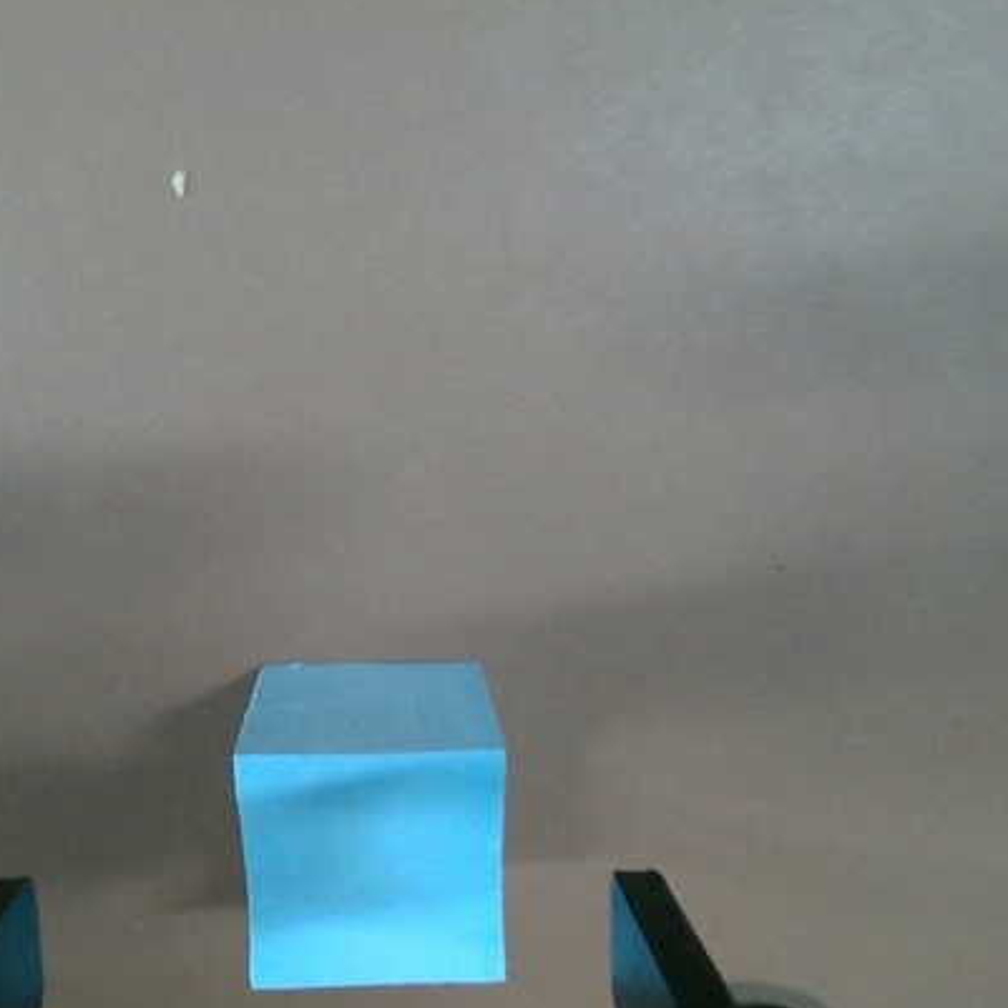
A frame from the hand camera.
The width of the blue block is 57 mm.
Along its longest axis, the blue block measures 81 mm.
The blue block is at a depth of 210 mm.
